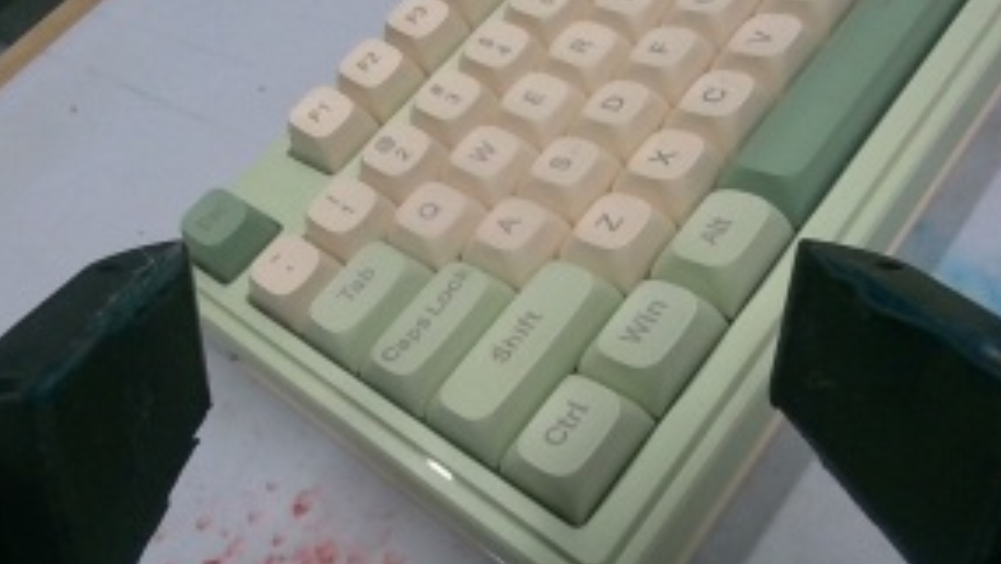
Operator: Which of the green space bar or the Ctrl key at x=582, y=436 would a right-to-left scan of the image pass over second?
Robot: the Ctrl key
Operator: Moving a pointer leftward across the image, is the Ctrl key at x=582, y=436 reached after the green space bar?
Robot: yes
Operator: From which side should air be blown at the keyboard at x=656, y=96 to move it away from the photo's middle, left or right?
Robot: left
